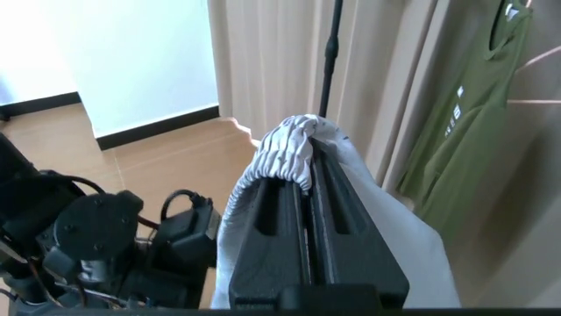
The distance between the lens and point 205,112 is 204 cm.
Point 230,147 sits 175 cm from the camera.
In the comparison between point 143,140 and point 333,72, the closer to the camera is point 333,72.
The picture puts point 537,75 at a depth of 54 cm.
In the real scene, point 198,114 and point 541,198 are separated by 184 cm, point to point.
Looking through the camera, point 541,198 is about 62 cm away.
